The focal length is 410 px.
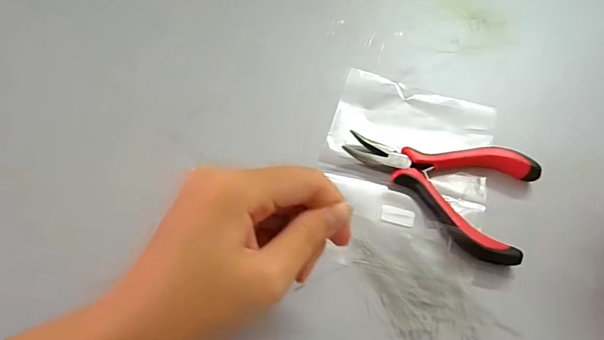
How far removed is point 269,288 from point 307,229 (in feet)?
0.109

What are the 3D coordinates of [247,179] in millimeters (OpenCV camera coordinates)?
(-23, 4, 168)

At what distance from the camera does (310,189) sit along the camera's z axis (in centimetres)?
18.2

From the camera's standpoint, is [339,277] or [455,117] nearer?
[339,277]

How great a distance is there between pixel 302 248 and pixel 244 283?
0.108ft

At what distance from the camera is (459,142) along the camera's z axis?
27.9 cm

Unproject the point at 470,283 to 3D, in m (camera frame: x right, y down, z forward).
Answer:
(0.097, 0.066, 0.236)

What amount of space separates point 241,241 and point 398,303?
113mm

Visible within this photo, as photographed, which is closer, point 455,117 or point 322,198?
point 322,198

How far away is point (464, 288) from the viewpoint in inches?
9.24

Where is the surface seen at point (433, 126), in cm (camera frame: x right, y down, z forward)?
(9.2, -3.0, 28.7)

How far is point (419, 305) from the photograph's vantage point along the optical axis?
0.229 metres

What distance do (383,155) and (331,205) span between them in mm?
88

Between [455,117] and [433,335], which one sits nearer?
[433,335]

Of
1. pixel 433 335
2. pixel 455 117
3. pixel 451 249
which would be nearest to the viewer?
pixel 433 335

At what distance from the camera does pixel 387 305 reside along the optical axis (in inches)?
9.03

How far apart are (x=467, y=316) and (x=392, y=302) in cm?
4.2

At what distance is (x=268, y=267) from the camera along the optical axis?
15.9 cm

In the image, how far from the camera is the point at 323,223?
0.186 meters

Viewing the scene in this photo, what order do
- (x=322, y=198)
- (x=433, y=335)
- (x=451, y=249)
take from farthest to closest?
(x=451, y=249)
(x=433, y=335)
(x=322, y=198)

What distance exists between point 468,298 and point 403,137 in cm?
11.2

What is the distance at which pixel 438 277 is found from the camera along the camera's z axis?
237 millimetres

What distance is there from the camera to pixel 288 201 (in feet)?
0.579
